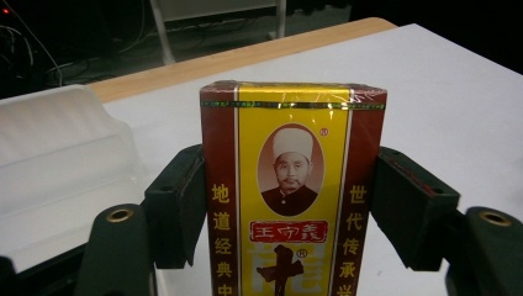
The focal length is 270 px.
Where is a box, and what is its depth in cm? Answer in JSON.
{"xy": [292, 132], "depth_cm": 7.8}
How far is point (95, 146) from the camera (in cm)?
21.9
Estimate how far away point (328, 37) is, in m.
0.502
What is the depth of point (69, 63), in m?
1.394
